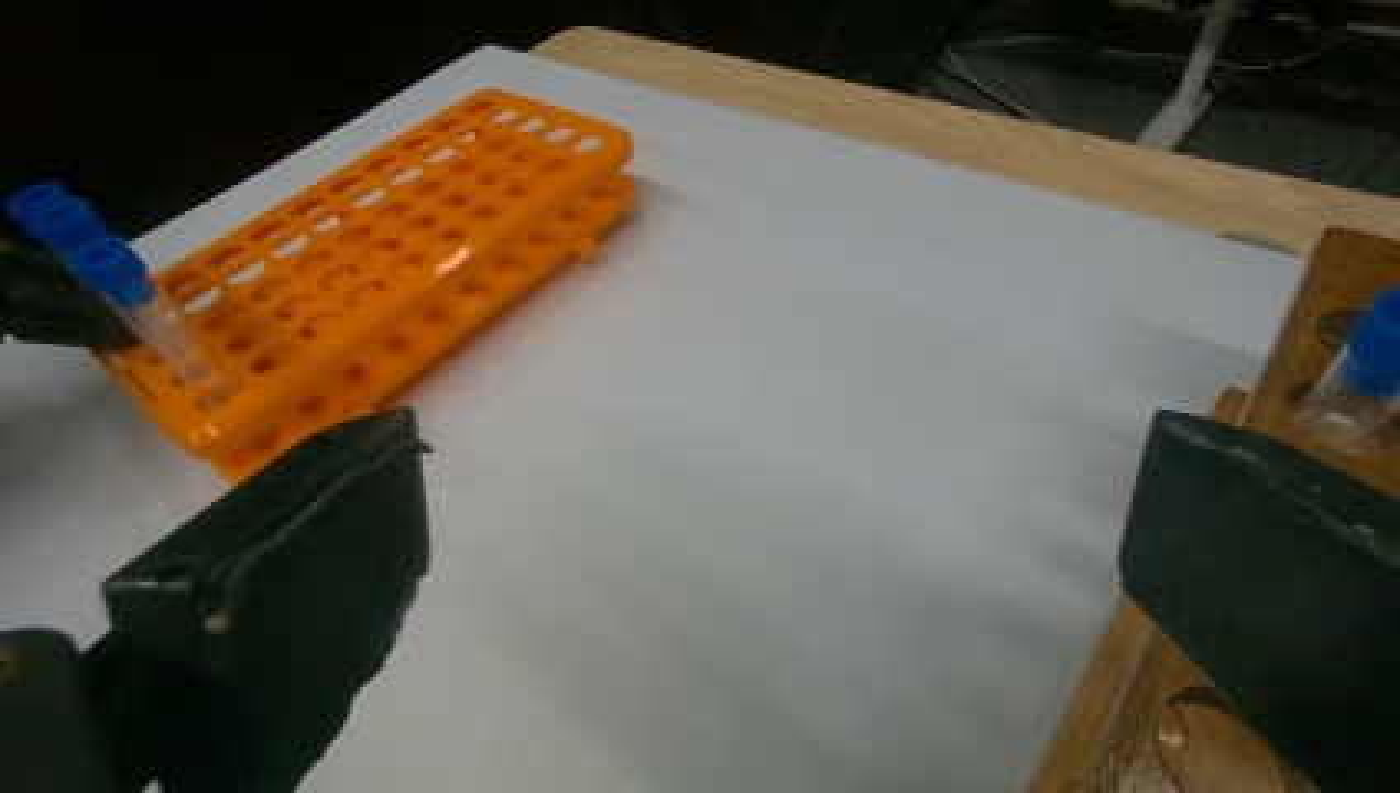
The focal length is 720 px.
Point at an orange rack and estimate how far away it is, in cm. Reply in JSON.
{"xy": [351, 285], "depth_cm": 30.9}
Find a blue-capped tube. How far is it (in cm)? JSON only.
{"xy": [104, 262], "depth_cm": 22.2}
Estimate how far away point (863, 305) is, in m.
0.33
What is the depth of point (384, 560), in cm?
7.4
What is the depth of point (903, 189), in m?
0.38
